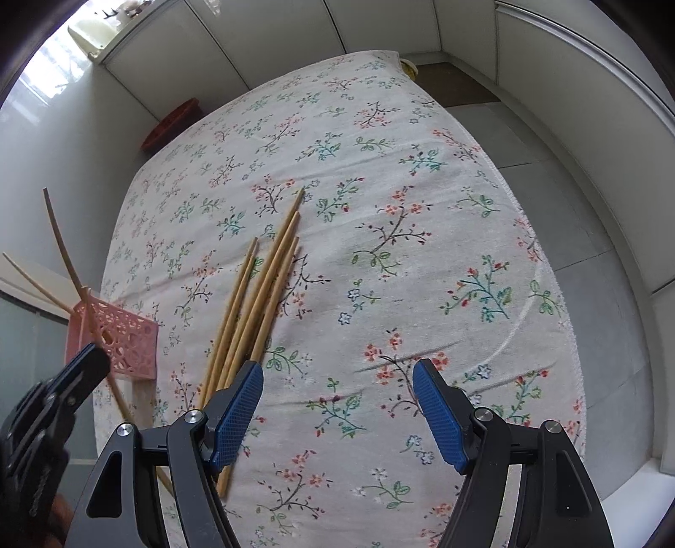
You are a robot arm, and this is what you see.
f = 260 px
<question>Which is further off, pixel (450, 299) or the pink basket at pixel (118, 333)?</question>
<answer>That would be the pink basket at pixel (118, 333).</answer>
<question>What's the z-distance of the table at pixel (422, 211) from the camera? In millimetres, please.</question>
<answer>Maybe 187 millimetres.</answer>
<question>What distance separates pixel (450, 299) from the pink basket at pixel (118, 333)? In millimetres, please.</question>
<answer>Close to 299 millimetres.</answer>
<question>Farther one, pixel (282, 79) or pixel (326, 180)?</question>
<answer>Pixel (282, 79) is farther.</answer>
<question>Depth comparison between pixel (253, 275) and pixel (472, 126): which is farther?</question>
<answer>Pixel (472, 126) is more distant.</answer>
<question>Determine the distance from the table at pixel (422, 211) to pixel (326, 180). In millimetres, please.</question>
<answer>Somewhere around 97 millimetres.</answer>
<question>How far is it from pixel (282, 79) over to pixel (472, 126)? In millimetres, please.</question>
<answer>Best guess: 557 millimetres.</answer>
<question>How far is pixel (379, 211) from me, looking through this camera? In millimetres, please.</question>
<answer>Close to 198 millimetres.</answer>
